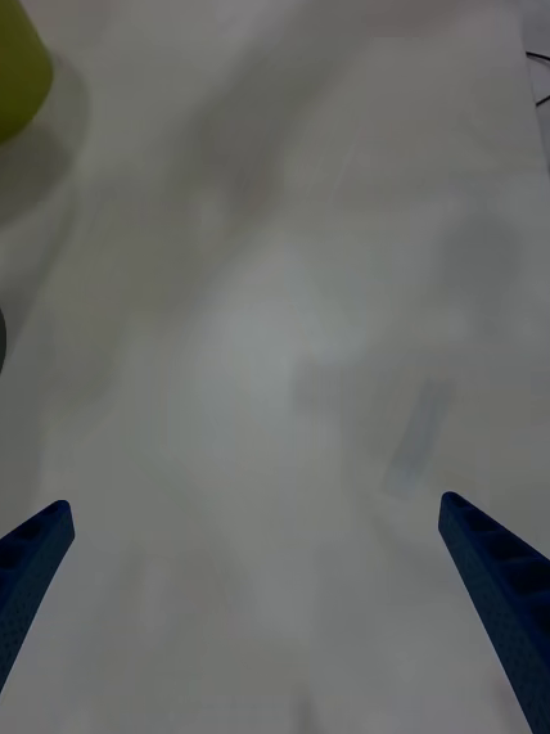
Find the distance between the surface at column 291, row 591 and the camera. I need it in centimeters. 31.7 centimeters
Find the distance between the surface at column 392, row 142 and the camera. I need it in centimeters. 40.9 centimeters
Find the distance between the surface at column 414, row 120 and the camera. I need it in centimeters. 41.1 centimeters
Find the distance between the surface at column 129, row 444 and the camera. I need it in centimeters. 36.9 centimeters
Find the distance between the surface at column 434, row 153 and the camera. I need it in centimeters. 39.9 centimeters
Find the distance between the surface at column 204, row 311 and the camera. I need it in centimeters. 39.2 centimeters
